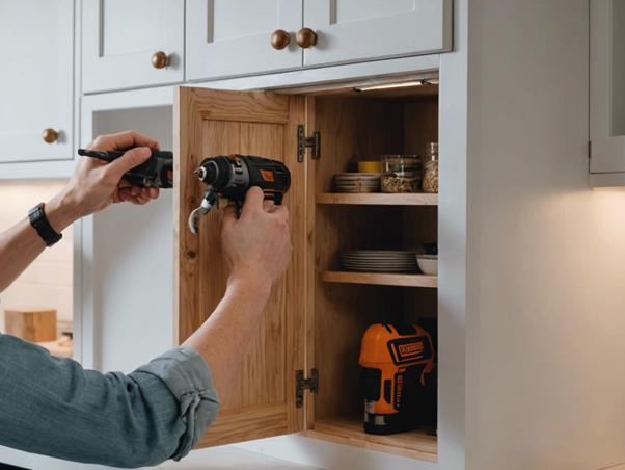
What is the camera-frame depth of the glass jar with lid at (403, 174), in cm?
198.0
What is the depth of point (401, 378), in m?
2.014
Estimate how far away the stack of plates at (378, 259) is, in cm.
204.5
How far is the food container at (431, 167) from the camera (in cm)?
191.7
